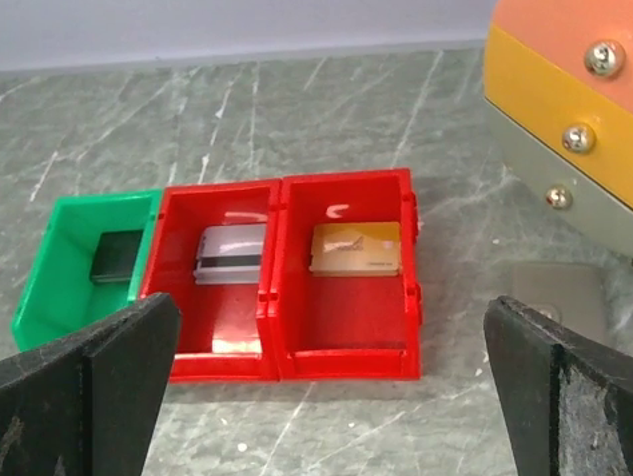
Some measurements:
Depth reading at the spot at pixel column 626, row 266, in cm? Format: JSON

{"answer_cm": 45.7}

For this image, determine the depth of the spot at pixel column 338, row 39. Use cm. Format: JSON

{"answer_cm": 68.5}

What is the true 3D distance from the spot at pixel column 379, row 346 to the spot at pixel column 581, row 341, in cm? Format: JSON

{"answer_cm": 38.1}

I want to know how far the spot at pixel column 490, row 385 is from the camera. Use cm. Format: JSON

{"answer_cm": 43.6}

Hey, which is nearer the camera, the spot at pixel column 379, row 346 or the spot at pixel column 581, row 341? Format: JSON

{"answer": "spot at pixel column 581, row 341"}

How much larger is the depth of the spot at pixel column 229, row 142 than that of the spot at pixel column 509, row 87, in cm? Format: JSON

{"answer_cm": 23.2}

